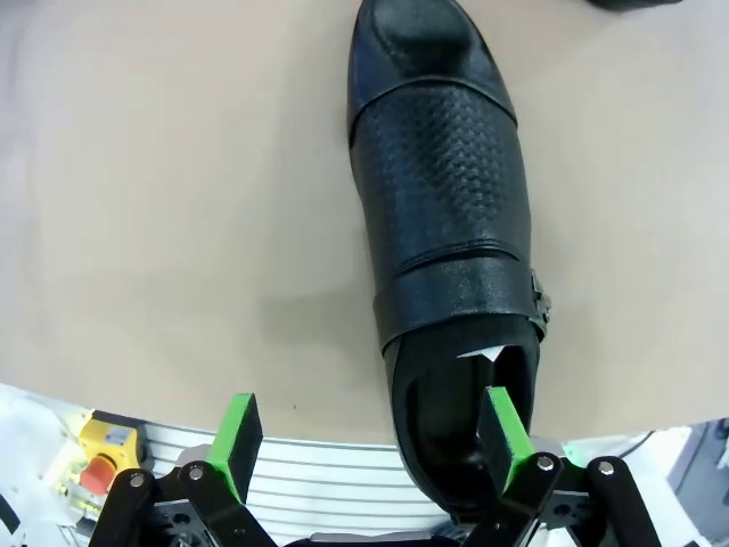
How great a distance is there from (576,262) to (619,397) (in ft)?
0.409

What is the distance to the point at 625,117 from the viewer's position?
0.204m

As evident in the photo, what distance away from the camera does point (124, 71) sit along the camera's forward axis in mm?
194

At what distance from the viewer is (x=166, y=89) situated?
19.9 cm

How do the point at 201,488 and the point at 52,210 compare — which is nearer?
the point at 201,488

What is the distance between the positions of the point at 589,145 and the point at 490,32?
87mm

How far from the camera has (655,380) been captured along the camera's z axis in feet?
0.874

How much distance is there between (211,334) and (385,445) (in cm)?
14.2

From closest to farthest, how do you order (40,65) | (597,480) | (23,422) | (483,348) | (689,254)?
(597,480) < (483,348) < (40,65) < (689,254) < (23,422)

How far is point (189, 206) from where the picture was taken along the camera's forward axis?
0.729 ft

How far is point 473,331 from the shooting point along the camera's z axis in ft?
0.466

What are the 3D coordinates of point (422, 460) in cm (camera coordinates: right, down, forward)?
(2.6, 8.0, 17.5)

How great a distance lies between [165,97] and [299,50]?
80mm

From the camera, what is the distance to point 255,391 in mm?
262

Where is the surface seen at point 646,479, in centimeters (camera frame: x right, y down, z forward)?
(36.5, 25.3, 40.3)

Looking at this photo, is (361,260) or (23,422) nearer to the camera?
(361,260)

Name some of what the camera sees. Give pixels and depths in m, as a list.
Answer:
- tan table (172, 205): 0.222 m

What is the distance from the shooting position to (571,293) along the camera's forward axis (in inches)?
9.49
